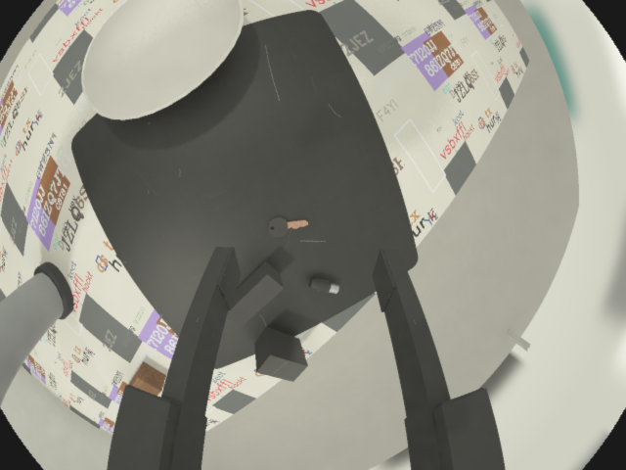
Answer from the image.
How far would I have to move to get from the bowl near <160, 57> to point <256, 141> in a straight line?
[A] 15.7 centimetres
[B] 9.5 centimetres
[C] 25.9 centimetres
[D] 5.8 centimetres
Answer: A
Is point <256, 141> out past 40 centimetres from the camera?
[A] Yes
[B] No
Answer: B
Check: the plug near <323, 286> nearer than 16 centimetres to camera?
[A] No
[B] Yes
Answer: A
What distance is there between the block near <279, 354> and the key near <284, 225>?
[A] 14.5 centimetres
[B] 71.3 centimetres
[C] 24.6 centimetres
[D] 41.9 centimetres
Answer: A
Tell me the distance from the viewpoint to the key near <284, 225>.
[A] 10.5 centimetres
[B] 23.0 centimetres
Answer: B
How far into the scene is the block near <279, 354>, counting from the camera?
[A] 22.3 centimetres
[B] 7.3 centimetres
[C] 4.2 centimetres
[D] 12.8 centimetres
Answer: A
Give me the range from the camera to the bowl near <160, 57>.
[A] 105.1 centimetres
[B] 27.8 centimetres
[C] 54.1 centimetres
[D] 14.3 centimetres
Answer: D
